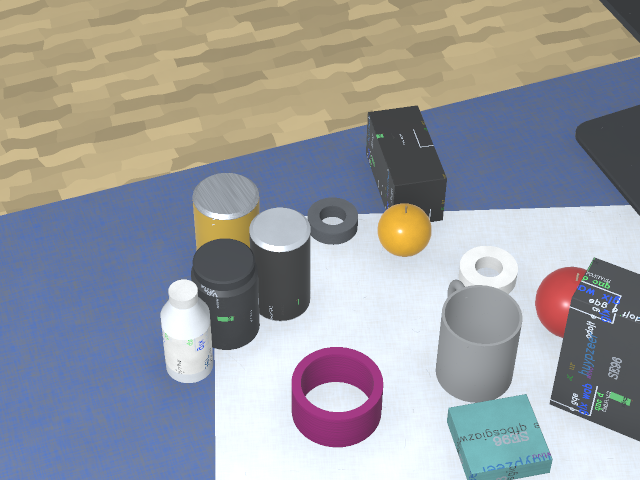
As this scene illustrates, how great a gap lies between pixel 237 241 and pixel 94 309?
20.0 centimetres

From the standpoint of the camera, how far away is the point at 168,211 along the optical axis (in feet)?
5.618

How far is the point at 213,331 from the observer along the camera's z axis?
5.046ft

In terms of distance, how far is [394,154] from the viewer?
5.515ft

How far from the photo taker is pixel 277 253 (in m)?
1.509

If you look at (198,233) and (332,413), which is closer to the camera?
(332,413)

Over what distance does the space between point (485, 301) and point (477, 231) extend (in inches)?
7.47

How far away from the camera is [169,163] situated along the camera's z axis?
2.883 m

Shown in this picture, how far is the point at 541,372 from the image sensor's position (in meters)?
1.548

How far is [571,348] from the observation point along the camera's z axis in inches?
56.73

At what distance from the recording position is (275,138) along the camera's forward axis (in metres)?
2.938

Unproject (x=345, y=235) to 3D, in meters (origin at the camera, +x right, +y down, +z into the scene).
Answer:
(0.030, -0.005, 1.671)

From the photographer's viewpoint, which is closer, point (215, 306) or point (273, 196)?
point (215, 306)

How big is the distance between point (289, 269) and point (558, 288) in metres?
0.292

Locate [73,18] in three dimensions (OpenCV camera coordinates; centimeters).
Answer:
(-55.7, -50.0, 320.8)

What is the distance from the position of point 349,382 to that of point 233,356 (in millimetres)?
132

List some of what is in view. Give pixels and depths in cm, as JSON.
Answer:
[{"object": "bottle", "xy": [186, 333], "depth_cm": 147.3}]

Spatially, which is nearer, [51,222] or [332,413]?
[332,413]
